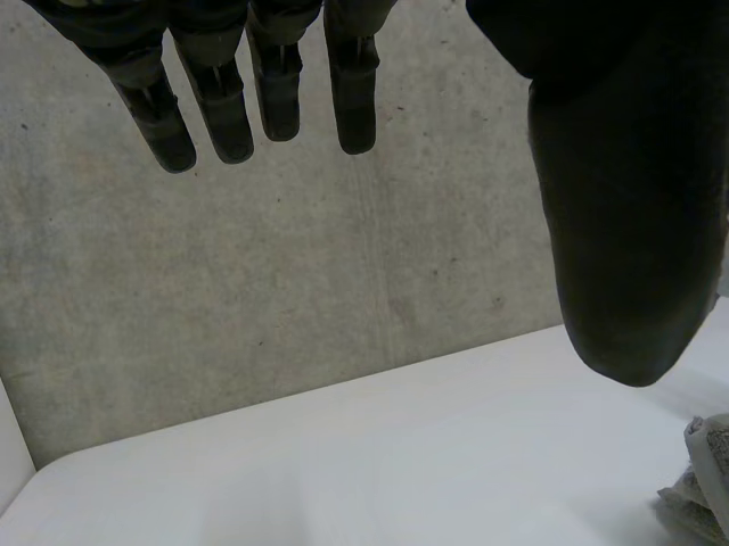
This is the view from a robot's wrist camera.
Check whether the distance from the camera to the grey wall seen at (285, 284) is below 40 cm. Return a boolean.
false
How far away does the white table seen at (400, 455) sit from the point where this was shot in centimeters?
around 55.1 cm
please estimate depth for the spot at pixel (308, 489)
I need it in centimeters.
around 52.0 cm
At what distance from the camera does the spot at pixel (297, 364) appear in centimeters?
around 73.4 cm
